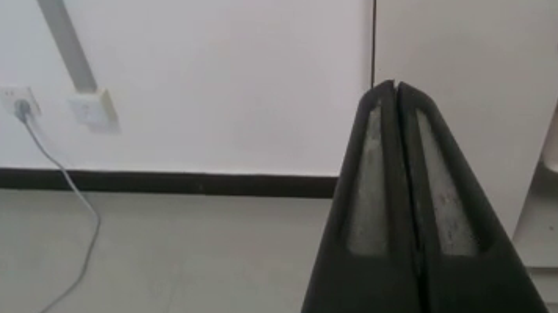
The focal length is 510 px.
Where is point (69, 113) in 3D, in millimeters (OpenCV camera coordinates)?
(-503, -108, 1327)

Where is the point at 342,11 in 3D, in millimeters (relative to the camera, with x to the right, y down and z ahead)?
(128, -294, 1014)

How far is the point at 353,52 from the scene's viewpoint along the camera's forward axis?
106.6cm

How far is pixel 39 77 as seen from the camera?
1.26 meters

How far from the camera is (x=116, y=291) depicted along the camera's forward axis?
1.31 m

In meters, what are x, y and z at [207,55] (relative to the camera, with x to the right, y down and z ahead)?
(-0.153, -0.222, 1.141)

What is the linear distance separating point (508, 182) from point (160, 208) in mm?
936

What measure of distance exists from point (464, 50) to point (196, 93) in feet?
2.31

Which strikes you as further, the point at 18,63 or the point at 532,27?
the point at 18,63

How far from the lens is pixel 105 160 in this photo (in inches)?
56.43

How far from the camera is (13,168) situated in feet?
4.95

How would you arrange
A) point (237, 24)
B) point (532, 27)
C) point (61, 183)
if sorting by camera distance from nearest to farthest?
point (532, 27) < point (237, 24) < point (61, 183)

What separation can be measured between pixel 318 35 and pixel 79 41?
1.714 feet

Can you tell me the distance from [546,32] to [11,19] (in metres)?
1.06

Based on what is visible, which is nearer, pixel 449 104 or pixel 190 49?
pixel 449 104

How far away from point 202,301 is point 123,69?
1.855 feet

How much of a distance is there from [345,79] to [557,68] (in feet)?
1.71

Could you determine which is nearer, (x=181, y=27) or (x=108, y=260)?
(x=181, y=27)

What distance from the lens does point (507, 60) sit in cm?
67.7

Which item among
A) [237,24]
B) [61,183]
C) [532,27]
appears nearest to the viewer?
[532,27]

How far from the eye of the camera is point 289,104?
1207 mm

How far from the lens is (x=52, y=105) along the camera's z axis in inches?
51.93

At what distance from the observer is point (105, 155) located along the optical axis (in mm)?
1423
